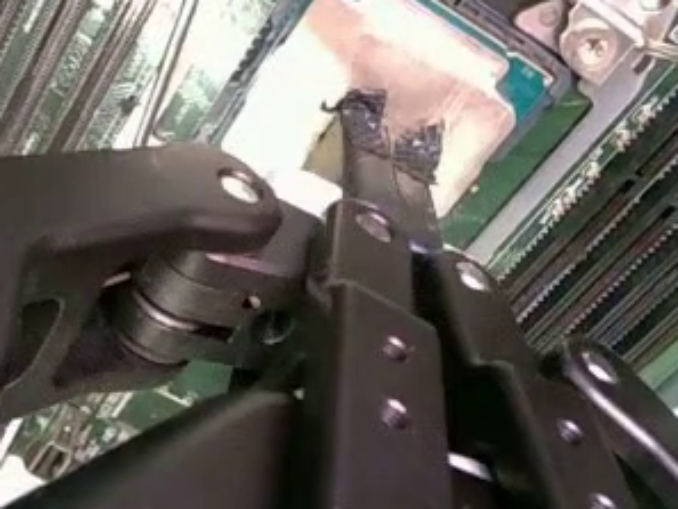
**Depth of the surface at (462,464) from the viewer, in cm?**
Its depth is about 9.5cm.

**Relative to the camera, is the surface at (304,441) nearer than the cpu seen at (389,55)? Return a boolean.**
true

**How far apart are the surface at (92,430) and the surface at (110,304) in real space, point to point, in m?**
Looks like 0.121m.

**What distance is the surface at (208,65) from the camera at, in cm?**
I'd say 16.4cm.

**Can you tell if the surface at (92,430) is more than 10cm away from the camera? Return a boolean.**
true

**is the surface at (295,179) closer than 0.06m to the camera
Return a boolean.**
false

